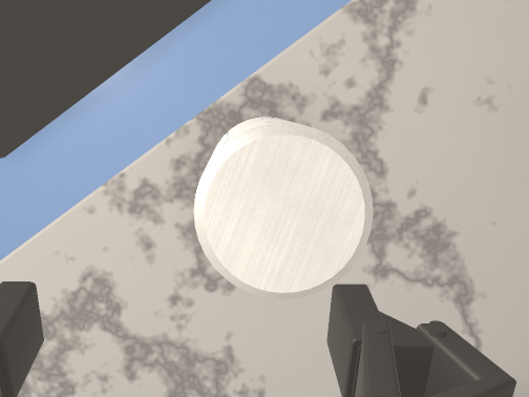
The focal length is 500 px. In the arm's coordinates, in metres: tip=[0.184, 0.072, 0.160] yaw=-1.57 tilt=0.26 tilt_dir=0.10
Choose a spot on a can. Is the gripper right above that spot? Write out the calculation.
Can: at (282, 209)
Spot straight below the gripper: (211, 206)
Gap right in the picture ≈ 0.031 m
Gap up in the picture ≈ 0.023 m
Picture right, in the arm's axes = (cos(yaw), sin(yaw)) = (cos(-1.57), sin(-1.57)) = (0.001, -1.000)
Picture up, in the arm's axes = (-sin(yaw), cos(yaw)) = (1.000, 0.001)
Move = gap right * picture right + gap up * picture up = 0.031 * (0.001, -1.000) + 0.023 * (1.000, 0.001) = (0.023, -0.031) m
Goal = tip + move = (0.184, 0.072) + (0.023, -0.031) = (0.207, 0.041) m
Length of the move = sqrt(0.023^2 + (-0.031)^2) = 0.039 m
Lined up (within 0.02 m)? 0.039 >= 0.02, so no
